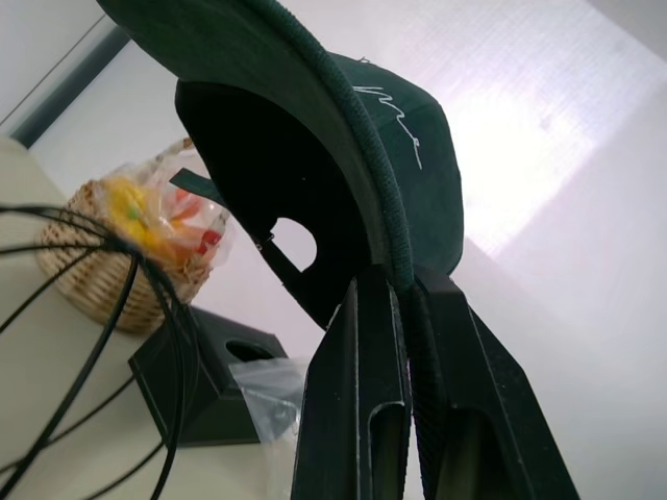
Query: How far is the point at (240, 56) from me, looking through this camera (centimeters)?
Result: 10.1 centimeters.
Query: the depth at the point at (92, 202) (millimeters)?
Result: 426 millimeters.
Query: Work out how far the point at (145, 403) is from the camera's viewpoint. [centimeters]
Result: 37.9 centimeters.
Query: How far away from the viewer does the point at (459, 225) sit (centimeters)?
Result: 16.7 centimeters.
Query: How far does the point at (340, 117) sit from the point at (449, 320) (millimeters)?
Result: 43 millimeters.
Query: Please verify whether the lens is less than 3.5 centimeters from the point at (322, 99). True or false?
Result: False.
